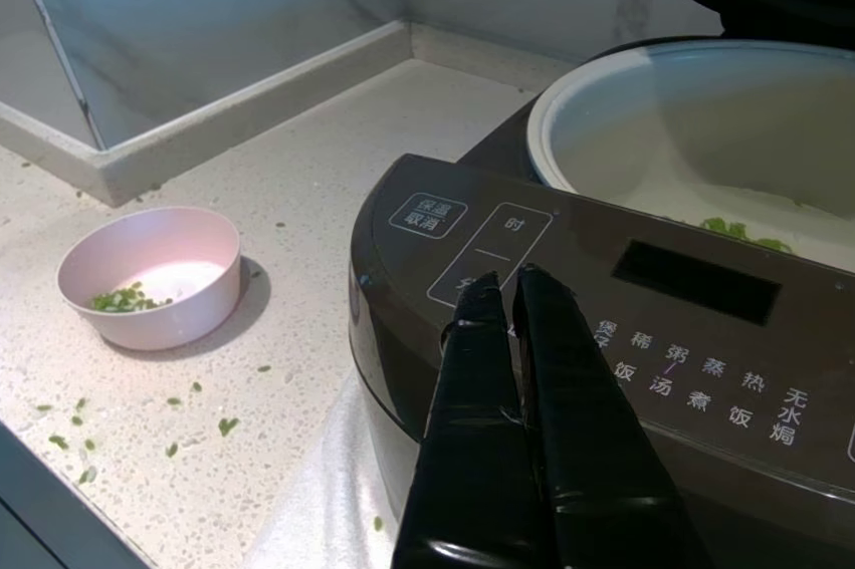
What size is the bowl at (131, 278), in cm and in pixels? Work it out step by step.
Real size ≈ 11.9 cm
Endpoints: (57, 280), (239, 276)
Apparent size = sqrt((239 - 57)^2 + (280 - 276)^2) = 182 px
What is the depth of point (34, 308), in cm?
46.7
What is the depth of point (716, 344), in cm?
15.8
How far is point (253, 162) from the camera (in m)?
0.615
